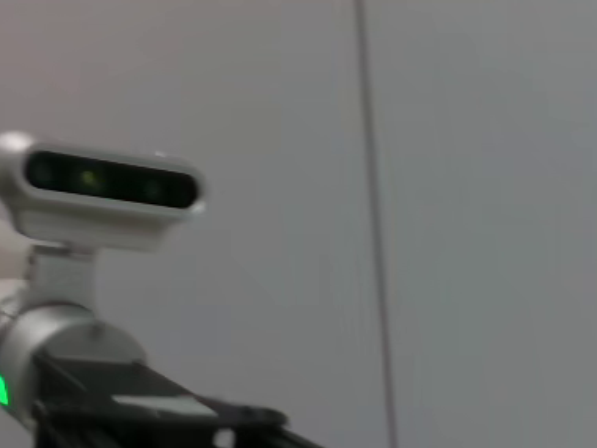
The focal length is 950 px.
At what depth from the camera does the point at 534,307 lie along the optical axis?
2.852 feet

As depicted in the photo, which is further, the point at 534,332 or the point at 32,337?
the point at 534,332

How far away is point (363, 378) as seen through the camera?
82.3 centimetres

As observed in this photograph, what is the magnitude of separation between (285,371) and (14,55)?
332mm

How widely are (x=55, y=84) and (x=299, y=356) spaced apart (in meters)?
0.30

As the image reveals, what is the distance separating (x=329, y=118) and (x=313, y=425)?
26.2cm

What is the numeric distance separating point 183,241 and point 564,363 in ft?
1.23

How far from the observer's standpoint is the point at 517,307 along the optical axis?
0.86 m

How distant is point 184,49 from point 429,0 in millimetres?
215

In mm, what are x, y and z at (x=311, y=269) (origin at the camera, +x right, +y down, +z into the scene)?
(11, 39, 806)

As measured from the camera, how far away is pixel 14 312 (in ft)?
1.46

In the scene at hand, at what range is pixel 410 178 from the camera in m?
0.83

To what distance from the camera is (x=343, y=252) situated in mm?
814

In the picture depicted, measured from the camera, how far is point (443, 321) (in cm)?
84.5

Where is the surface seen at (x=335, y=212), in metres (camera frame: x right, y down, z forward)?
(0.031, -0.009, 0.811)

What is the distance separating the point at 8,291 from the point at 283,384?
0.37 metres

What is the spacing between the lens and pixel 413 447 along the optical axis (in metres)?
0.84

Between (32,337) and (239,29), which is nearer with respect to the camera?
(32,337)

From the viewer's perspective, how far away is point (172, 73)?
0.77m

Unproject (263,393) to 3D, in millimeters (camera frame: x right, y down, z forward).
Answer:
(-30, 144, 798)
